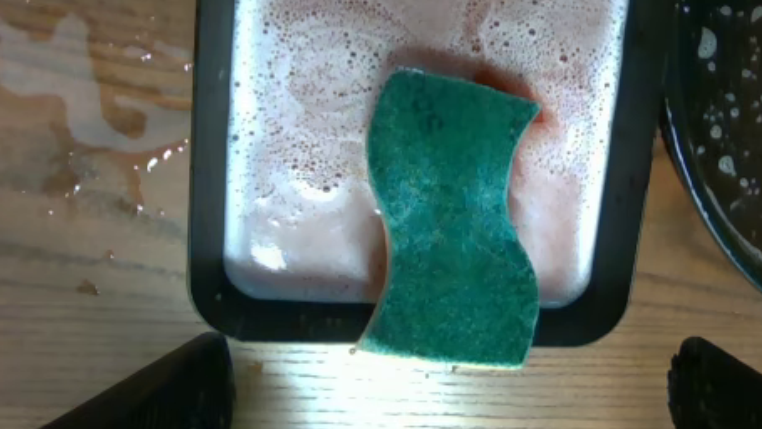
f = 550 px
**Question:** How far is the silver pan at <215, 121> laterally from where the fingertips are in inches? Just the number. Use signs: + is left.
**Answer:** +4.0

**Question:** How far does the hand need to go straight ahead to be even with the silver pan at <215, 121> in inches? Just the number.
**Answer:** 5.8

**Question:** Is the puddle at <64, 81> left or right of the robot hand?
**Answer:** left

**Question:** How far is the green sponge at <453, 211> from the end of the gripper fingers in inches? Just the number.
**Answer:** 5.2

